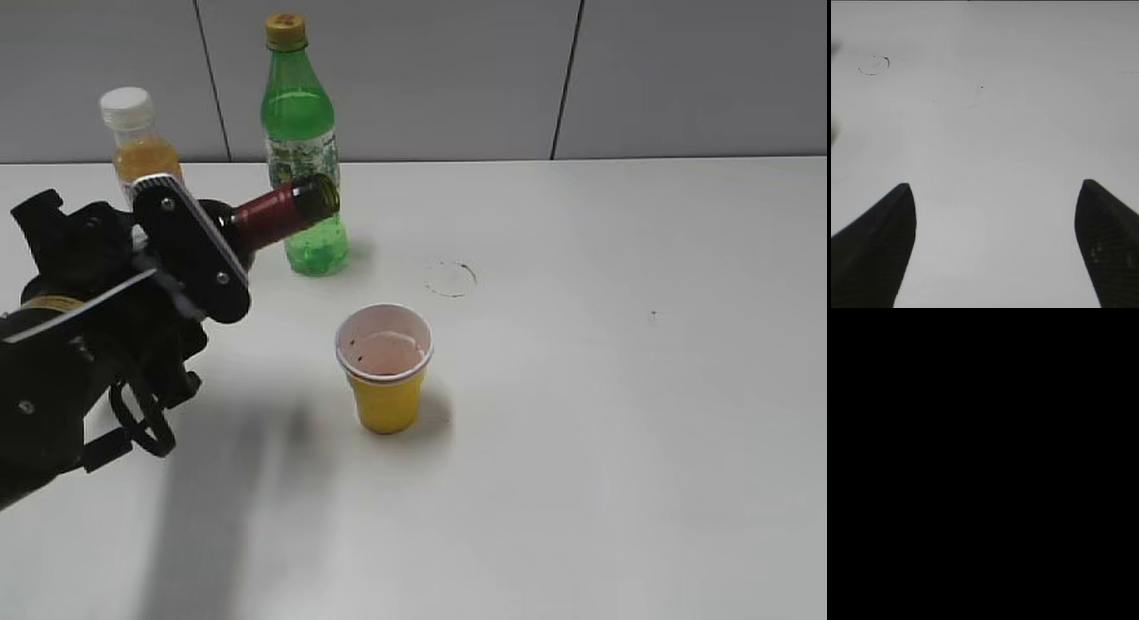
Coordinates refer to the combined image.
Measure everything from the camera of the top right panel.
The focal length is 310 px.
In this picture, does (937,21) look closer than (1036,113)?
No

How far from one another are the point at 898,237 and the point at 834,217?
307 mm

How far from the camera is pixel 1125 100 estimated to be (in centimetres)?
44.6

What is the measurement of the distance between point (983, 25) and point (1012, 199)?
365 mm

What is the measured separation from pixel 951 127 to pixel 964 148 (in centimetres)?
4.3

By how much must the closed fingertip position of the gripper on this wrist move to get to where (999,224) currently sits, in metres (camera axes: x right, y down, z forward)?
(0.011, 0.057, 0.229)

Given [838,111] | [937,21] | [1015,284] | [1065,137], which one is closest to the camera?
[1015,284]

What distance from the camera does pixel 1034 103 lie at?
0.46m

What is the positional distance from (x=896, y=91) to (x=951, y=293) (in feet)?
1.01

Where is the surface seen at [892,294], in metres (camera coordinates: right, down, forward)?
(-0.028, 0.043, 0.101)

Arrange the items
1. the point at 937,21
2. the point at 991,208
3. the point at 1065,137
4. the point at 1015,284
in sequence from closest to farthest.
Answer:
the point at 1015,284
the point at 991,208
the point at 1065,137
the point at 937,21

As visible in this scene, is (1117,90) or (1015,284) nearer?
(1015,284)

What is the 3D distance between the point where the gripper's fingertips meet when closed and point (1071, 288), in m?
0.23

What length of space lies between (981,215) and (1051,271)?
0.309 feet

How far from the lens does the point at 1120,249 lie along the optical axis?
87 millimetres

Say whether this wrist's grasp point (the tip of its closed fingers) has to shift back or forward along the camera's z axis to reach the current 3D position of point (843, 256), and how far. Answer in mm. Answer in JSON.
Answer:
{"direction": "back", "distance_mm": 47}

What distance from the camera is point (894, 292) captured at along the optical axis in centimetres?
10.3

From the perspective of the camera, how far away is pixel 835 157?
0.42m

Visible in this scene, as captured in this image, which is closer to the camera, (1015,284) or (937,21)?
(1015,284)

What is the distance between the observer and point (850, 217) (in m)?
0.37

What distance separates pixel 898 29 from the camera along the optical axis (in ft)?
1.93

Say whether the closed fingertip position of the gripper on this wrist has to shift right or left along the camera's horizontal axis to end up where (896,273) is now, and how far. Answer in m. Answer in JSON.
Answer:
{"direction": "left", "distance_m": 0.033}

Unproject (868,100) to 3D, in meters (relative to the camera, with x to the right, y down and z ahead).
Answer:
(-0.174, -0.081, 0.482)

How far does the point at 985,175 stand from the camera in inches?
15.32

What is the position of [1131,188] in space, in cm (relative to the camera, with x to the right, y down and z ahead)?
(17.2, 4.0, 36.5)

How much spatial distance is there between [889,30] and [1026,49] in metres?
0.26

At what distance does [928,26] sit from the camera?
1.936ft
